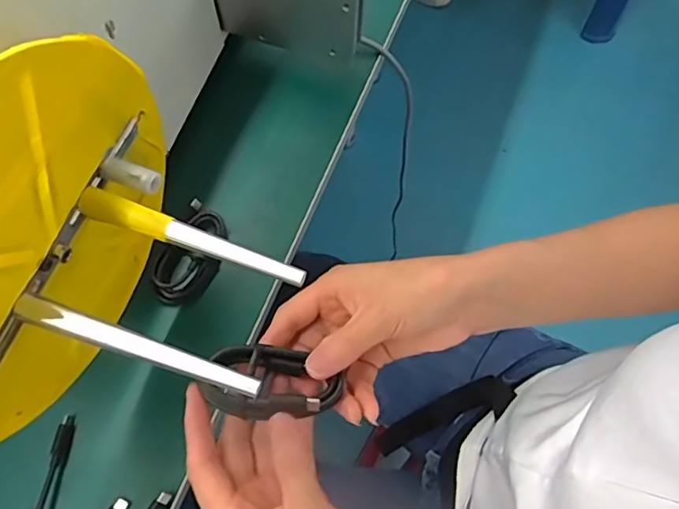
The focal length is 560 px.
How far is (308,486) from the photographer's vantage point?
0.28 m

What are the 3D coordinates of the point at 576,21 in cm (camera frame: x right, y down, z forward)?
(61.0, -59.8, 142.9)

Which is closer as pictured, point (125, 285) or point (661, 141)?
point (125, 285)

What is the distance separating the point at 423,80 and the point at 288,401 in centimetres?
148.1

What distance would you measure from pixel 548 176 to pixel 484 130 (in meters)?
0.28

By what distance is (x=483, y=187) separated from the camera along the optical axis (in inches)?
71.57

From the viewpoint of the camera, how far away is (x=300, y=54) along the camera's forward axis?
491 millimetres

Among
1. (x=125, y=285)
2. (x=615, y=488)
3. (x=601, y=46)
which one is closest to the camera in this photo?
(x=615, y=488)

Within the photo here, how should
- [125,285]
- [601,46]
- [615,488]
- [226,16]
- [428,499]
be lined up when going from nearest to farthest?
1. [615,488]
2. [125,285]
3. [226,16]
4. [428,499]
5. [601,46]

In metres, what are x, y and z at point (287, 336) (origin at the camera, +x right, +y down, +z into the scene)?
(-0.031, 0.049, 0.330)

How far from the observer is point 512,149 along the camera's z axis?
1.74 metres

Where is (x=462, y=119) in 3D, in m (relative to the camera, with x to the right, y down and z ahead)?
(0.377, -0.412, 1.699)

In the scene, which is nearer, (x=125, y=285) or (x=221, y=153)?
(x=125, y=285)

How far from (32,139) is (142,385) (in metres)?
0.23

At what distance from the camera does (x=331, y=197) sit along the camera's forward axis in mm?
1424

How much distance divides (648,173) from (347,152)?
113.3cm

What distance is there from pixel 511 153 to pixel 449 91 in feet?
0.95

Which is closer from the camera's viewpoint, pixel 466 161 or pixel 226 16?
pixel 226 16

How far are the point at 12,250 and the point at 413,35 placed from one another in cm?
145.4

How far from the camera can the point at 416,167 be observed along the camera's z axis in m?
1.78

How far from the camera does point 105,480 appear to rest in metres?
0.39

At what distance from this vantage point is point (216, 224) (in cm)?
44.8

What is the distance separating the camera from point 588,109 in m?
1.66
